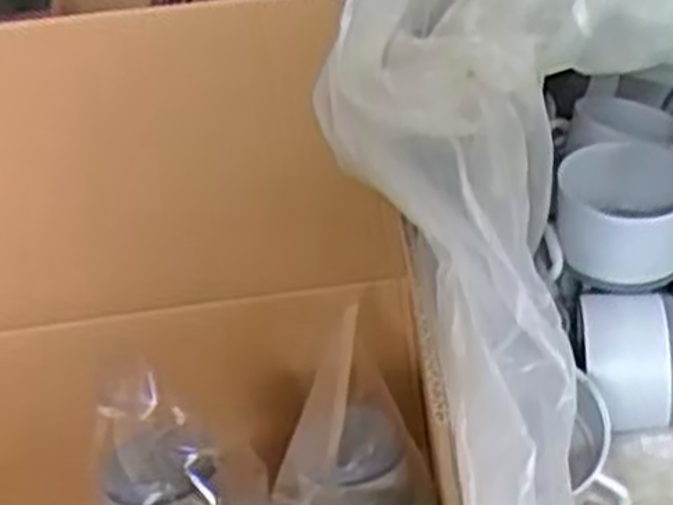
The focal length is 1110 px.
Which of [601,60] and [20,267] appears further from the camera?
[20,267]

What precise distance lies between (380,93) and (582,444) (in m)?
0.271

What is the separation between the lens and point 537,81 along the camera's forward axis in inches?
21.65

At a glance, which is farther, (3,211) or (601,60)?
(3,211)

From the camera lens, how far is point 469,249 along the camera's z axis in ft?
1.677

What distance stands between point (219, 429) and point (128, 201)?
287 millimetres

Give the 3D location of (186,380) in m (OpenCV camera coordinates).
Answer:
(-0.145, 0.127, 1.136)

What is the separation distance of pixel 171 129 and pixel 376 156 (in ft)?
2.055

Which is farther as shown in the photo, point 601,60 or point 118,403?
point 118,403

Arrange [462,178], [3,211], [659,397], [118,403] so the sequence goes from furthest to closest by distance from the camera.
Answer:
[3,211] → [118,403] → [659,397] → [462,178]

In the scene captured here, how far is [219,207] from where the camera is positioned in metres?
1.249

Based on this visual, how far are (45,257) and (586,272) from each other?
83.5cm

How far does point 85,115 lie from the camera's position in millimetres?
1176

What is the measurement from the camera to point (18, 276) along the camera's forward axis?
4.607 ft

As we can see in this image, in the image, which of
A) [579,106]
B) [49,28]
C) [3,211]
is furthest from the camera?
[3,211]

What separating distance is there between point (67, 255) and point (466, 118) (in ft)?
2.995

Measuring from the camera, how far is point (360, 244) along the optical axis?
1235mm

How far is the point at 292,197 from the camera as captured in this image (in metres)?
1.198

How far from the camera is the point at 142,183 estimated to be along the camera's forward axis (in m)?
1.244

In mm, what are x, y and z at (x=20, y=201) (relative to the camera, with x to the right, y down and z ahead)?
(-350, -57, 1328)

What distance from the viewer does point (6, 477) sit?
123.7cm

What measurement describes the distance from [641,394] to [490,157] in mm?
227

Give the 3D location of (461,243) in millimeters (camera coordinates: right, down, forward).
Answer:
(58, -4, 513)
